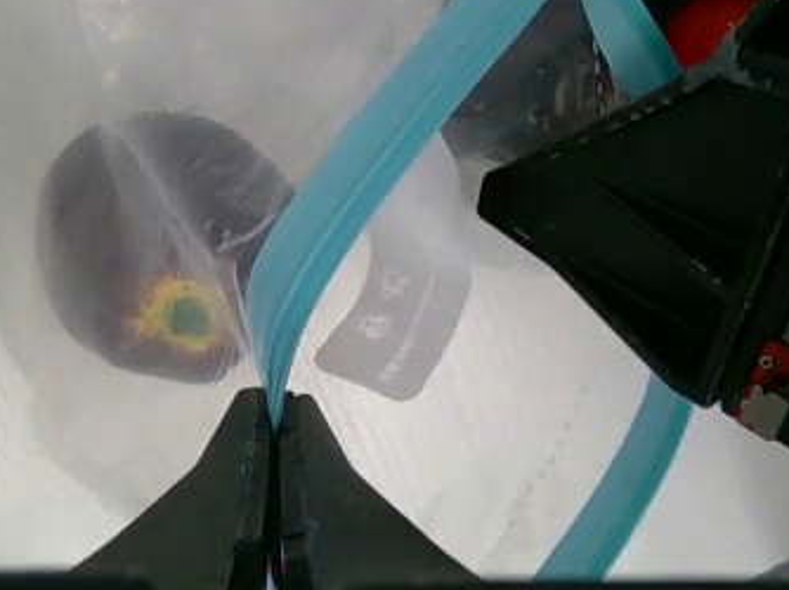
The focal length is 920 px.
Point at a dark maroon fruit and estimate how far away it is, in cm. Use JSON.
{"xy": [161, 206], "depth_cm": 31.5}
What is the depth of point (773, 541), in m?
0.415
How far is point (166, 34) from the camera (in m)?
0.324
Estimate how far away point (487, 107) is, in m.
0.302
